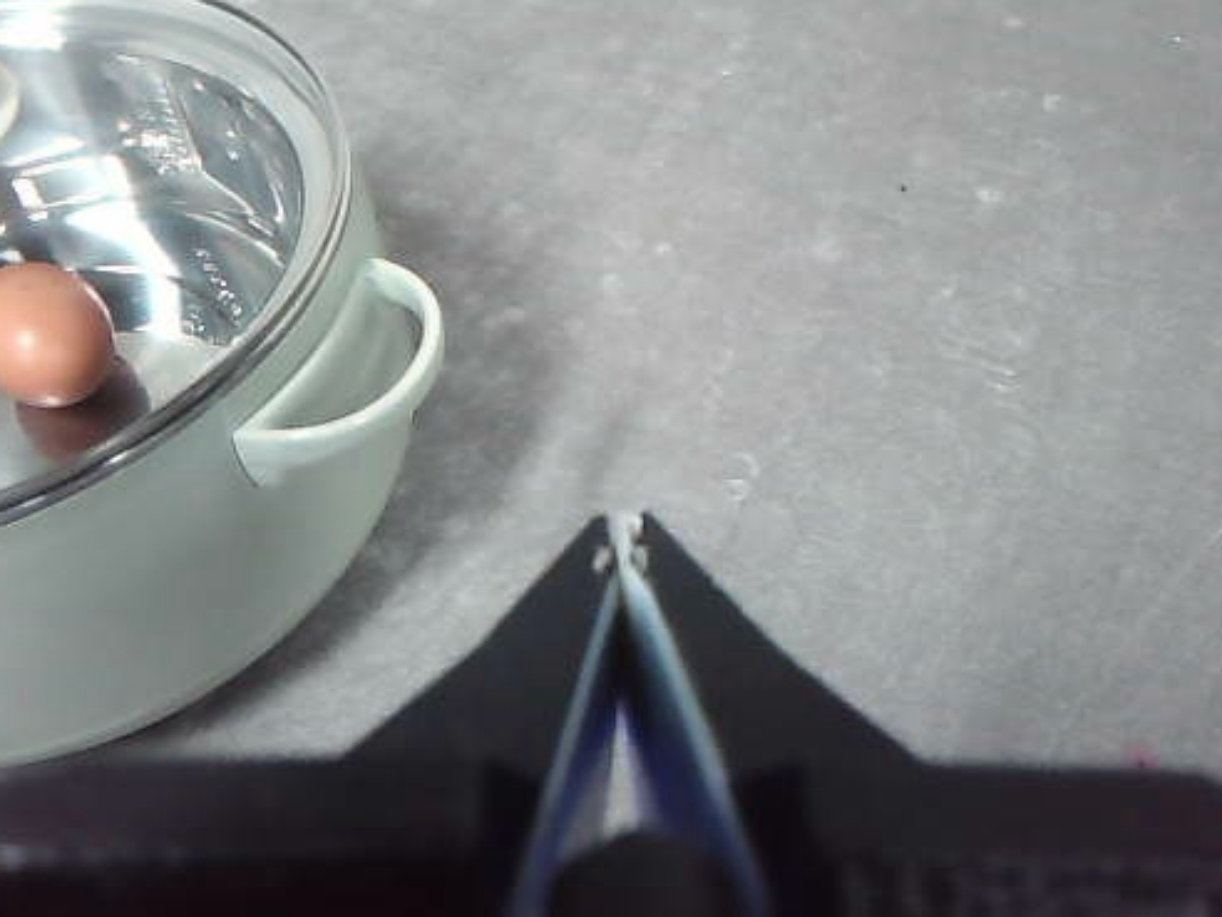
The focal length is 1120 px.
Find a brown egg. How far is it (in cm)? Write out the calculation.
Location: (38, 324)
Opposite edges: (39, 264), (39, 406)
Span in pixels = 406 − 264 = 142 px
Physical span ≈ 4.6 cm
Distance = focal length × physical span / span in pixels = 1120 × 4.6 / 142 = 36.3 cm
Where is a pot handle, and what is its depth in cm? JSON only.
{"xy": [269, 448], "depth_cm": 29.5}
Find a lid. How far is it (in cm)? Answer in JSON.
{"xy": [115, 130], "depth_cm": 41.6}
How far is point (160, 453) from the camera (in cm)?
27.9
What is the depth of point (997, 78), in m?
0.59
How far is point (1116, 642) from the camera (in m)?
0.38
